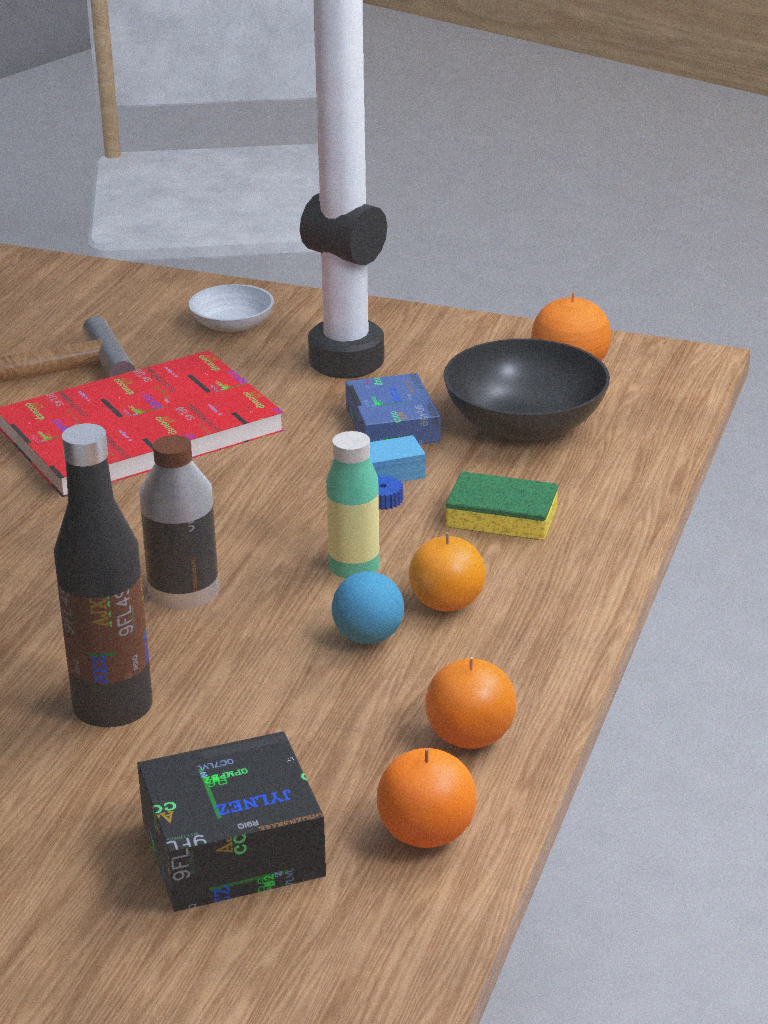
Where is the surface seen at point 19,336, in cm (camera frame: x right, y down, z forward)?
(-37.8, -18.2, 195.0)

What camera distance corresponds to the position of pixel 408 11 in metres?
5.515

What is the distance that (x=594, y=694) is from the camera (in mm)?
1417

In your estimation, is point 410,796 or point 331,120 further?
point 331,120

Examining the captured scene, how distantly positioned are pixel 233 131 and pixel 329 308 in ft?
9.700

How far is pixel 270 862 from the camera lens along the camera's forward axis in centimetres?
122.6

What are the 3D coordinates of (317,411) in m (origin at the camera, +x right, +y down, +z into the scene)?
(-0.064, -0.096, 1.803)

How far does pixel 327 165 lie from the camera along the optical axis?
1.763 metres

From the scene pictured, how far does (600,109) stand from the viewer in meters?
4.792

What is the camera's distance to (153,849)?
1268 mm

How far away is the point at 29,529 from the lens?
5.335ft

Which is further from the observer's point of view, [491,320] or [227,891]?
[491,320]

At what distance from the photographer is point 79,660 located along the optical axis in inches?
53.64

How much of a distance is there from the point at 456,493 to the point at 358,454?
0.484 feet

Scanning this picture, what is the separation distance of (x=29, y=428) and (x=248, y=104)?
3.263 m

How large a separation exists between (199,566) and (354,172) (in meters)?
0.462
